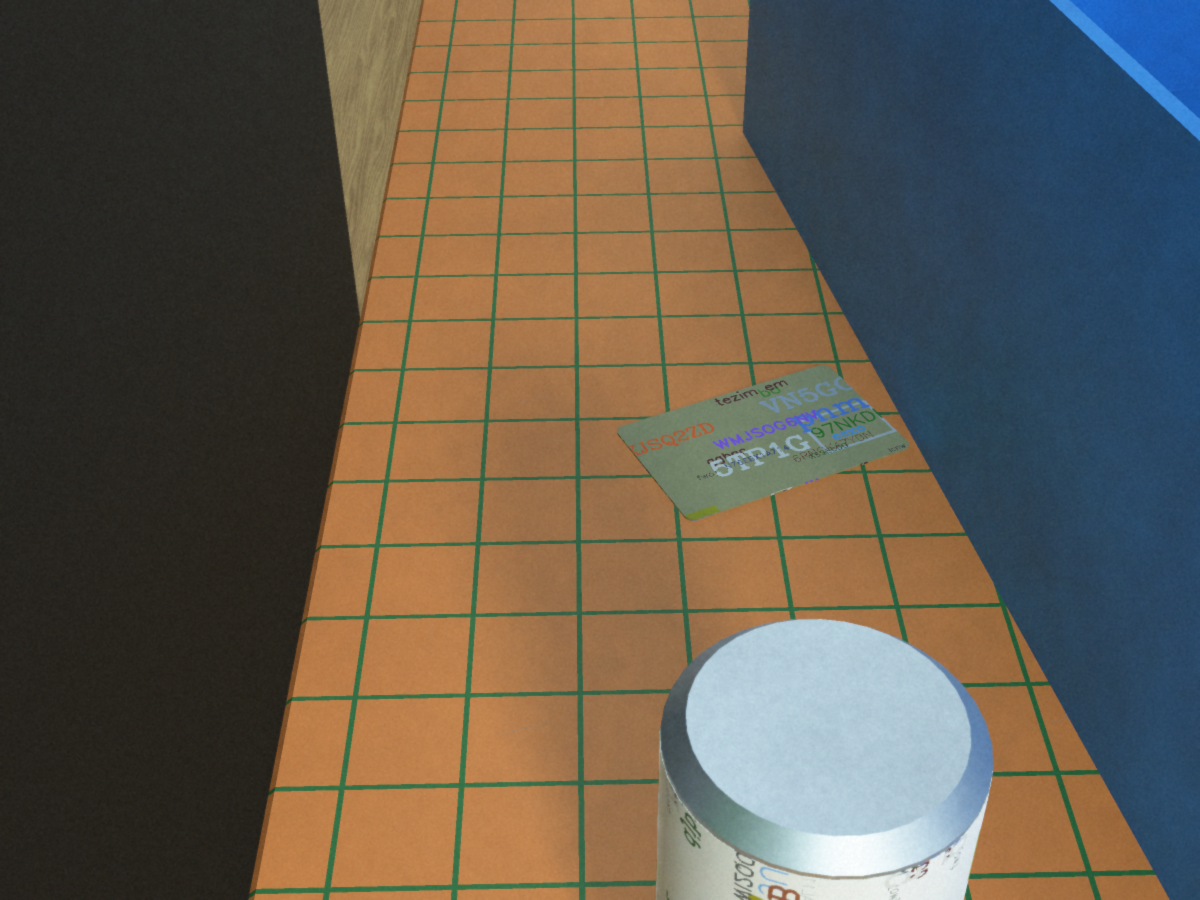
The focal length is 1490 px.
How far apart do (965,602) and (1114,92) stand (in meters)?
0.164

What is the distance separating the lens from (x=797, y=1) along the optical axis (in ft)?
1.904

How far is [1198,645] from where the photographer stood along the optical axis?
338mm

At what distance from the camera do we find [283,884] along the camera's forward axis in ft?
1.222

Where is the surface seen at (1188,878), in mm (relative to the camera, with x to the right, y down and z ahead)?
(140, 102, 356)

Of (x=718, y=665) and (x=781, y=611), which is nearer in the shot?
(x=718, y=665)

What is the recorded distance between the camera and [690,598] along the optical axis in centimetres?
45.0

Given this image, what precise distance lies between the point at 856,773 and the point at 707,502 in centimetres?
25.6

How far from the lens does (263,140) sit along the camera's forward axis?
1.134 m

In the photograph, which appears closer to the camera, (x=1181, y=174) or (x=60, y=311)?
(x=1181, y=174)

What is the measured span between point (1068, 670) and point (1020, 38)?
17.0cm

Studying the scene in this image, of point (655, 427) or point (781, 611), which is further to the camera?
point (655, 427)

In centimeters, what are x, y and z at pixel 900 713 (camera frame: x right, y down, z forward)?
(4.8, 4.2, 23.9)

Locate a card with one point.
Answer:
[760,441]

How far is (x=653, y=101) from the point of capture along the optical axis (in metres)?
0.714

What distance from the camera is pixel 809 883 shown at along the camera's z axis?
222 millimetres

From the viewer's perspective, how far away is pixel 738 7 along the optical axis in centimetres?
80.1

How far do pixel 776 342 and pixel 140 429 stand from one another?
40.4 cm
